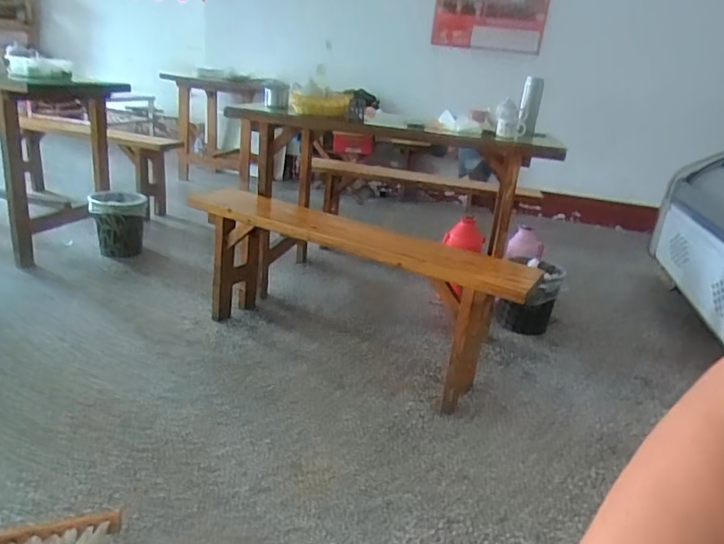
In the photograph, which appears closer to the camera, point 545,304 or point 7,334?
point 7,334

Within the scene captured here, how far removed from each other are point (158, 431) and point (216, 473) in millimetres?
222

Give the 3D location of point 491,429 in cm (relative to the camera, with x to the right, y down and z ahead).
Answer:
(37.2, 44.9, 154.0)

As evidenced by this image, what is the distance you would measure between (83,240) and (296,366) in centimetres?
147.2

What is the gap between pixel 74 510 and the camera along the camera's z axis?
3.679ft

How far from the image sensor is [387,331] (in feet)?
6.79

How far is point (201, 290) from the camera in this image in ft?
7.15

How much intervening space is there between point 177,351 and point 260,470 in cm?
60.9

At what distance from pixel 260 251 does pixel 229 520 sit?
109.8 cm

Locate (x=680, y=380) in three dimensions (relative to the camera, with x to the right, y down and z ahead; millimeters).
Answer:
(1157, 391, 1953)

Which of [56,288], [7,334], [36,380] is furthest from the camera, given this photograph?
[56,288]

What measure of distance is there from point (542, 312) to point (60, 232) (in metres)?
2.21

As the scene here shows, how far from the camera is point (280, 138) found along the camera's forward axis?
7.818ft

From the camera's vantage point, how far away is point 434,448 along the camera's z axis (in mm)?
1440

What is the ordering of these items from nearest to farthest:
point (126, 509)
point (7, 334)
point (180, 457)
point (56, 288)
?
point (126, 509) → point (180, 457) → point (7, 334) → point (56, 288)

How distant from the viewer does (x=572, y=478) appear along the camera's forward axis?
137.6cm

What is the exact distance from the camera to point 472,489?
130.6 centimetres

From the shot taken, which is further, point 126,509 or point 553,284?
point 553,284

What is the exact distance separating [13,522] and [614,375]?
1.80m

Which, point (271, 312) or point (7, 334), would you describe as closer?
point (7, 334)

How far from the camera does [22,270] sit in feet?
7.08

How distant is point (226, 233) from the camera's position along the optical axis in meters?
1.87

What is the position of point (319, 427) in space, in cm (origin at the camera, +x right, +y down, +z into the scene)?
(-11.6, 42.5, 147.0)
